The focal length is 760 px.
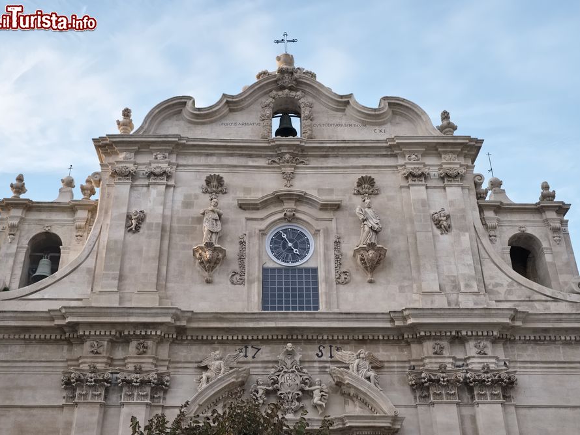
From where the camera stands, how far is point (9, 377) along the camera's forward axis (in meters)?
18.6

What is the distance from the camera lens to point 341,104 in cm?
2355

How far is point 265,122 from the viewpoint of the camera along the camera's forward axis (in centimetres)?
2325

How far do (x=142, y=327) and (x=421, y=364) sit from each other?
22.8ft

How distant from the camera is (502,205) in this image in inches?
911

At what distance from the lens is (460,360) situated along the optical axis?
18.9 meters

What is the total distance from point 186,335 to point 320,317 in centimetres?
338

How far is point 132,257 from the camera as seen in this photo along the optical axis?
2045cm

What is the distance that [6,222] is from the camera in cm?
2232

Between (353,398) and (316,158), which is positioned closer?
(353,398)

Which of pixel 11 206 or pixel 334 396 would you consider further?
pixel 11 206

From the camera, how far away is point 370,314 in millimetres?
19221

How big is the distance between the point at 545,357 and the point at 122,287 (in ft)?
36.0

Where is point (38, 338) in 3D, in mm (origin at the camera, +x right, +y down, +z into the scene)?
(-6305, 3038, 19101)

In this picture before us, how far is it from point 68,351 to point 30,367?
0.96m

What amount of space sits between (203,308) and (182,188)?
12.9 feet

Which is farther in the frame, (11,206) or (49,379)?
(11,206)

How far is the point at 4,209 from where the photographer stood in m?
22.6

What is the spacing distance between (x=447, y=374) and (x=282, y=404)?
16.1 ft

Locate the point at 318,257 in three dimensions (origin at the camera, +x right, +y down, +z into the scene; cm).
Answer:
(77, 109, 2089)

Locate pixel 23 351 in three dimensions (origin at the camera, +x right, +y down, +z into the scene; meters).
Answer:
(-6.61, 3.34, 18.96)
